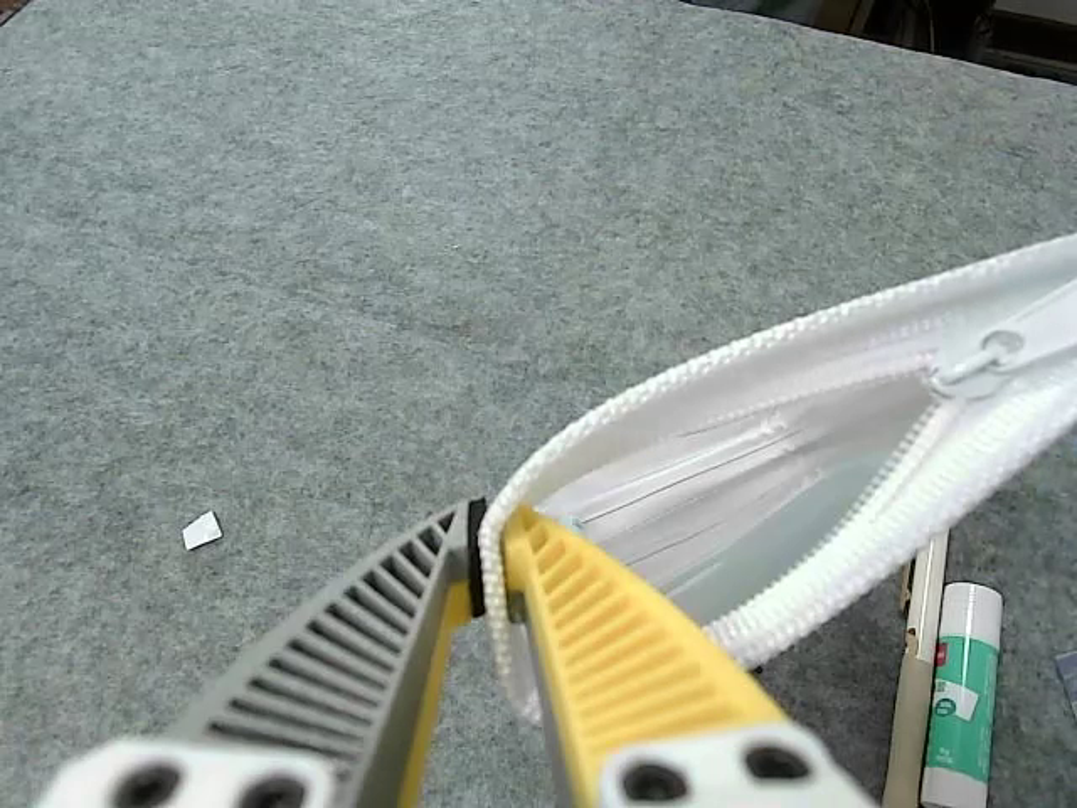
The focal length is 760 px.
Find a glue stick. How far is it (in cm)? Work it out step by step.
Position in the image: (970, 623)
Endpoints: (932, 694), (993, 699)
Apparent size = √((993 - 932)² + (699 - 694)²) = 61 px
True size ≈ 2.1 cm
Distance from the camera = focal length × true size / apparent size = 760 × 2.1 / 61 = 26.2 cm
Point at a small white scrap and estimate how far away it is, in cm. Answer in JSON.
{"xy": [204, 531], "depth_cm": 31.8}
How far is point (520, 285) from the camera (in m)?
0.378
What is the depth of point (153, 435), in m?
0.337
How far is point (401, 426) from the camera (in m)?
0.341
